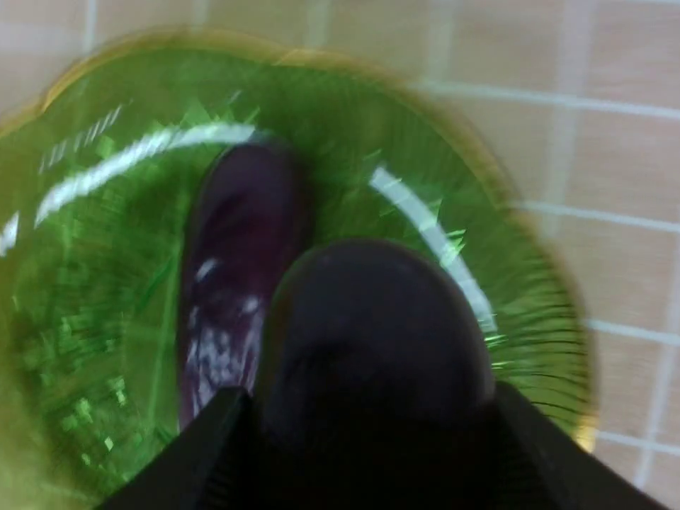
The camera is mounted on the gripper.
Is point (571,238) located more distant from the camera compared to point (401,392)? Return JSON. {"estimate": true}
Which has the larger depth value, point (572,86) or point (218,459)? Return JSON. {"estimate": "point (572,86)"}
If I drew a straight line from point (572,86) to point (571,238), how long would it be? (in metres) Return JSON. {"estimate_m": 0.056}
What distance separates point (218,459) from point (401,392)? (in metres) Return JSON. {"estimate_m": 0.028}
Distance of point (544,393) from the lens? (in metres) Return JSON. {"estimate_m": 0.231}
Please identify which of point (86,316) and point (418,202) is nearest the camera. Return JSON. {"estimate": "point (418,202)"}
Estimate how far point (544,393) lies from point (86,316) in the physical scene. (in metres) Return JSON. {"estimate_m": 0.188}
